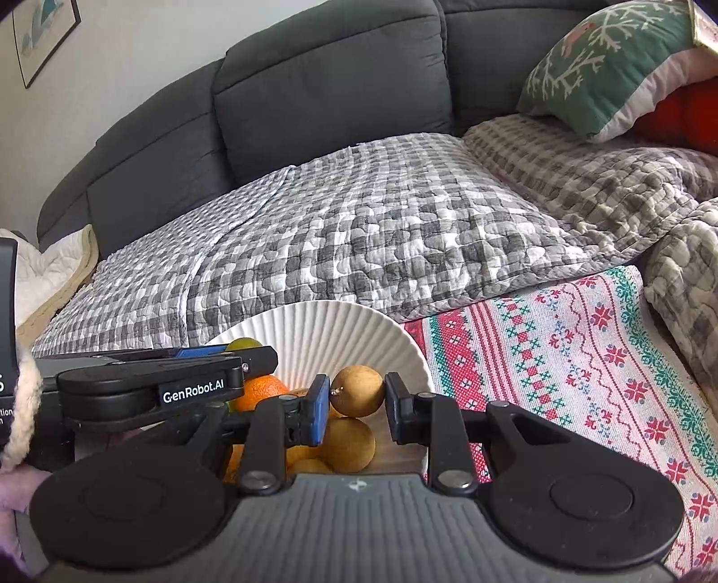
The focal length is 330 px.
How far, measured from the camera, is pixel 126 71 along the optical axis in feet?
2.489

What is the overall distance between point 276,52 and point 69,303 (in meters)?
0.846

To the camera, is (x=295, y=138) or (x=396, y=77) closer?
(x=396, y=77)

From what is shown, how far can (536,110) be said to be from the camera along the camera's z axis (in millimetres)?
413

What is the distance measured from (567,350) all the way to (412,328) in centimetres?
10.5

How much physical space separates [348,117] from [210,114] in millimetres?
395

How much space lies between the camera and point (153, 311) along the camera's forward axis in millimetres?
314

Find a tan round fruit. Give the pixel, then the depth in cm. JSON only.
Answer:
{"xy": [357, 391], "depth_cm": 12.9}

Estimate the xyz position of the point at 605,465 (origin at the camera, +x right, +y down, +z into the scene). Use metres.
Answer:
(0.053, 0.034, 0.050)

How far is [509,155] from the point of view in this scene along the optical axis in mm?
402

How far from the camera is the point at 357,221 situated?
11.36 inches

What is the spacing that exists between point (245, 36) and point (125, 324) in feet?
3.012

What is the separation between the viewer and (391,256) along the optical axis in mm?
253

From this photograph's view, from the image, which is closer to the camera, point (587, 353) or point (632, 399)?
point (632, 399)

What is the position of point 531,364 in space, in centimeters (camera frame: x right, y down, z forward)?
(10.4, 3.6, 17.6)

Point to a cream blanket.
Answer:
(54,278)

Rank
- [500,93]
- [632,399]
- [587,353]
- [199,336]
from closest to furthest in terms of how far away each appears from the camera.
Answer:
[632,399]
[587,353]
[199,336]
[500,93]

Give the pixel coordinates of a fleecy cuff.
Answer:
(19,403)

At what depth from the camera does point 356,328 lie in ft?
0.693

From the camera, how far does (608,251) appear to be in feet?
0.600
